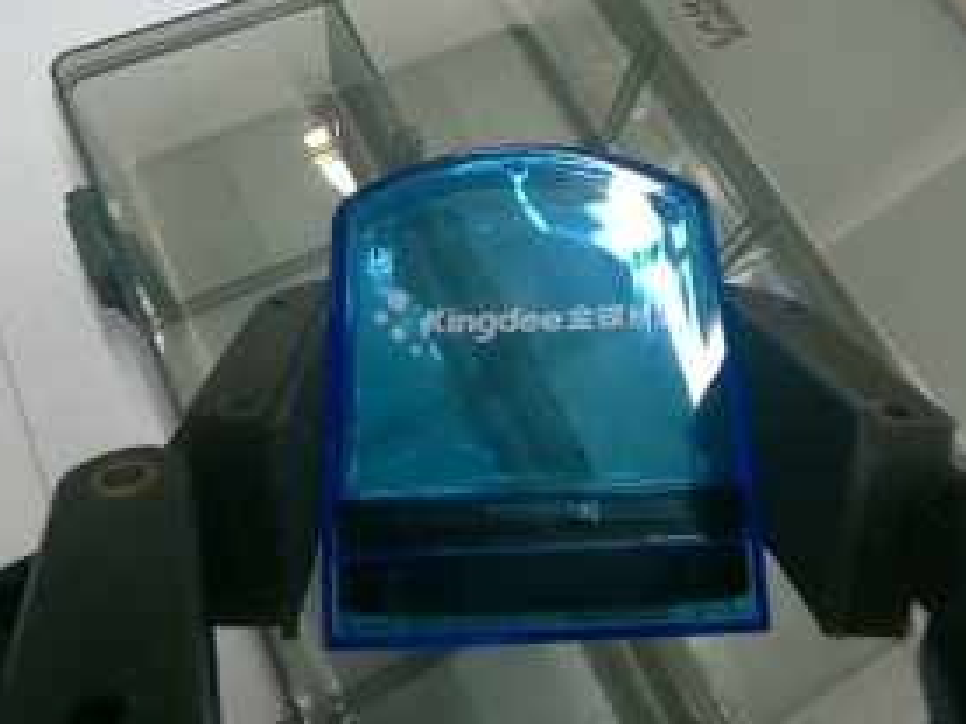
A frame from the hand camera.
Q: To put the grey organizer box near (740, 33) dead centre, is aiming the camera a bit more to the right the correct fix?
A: yes
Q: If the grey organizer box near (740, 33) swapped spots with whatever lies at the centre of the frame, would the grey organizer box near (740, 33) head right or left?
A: left
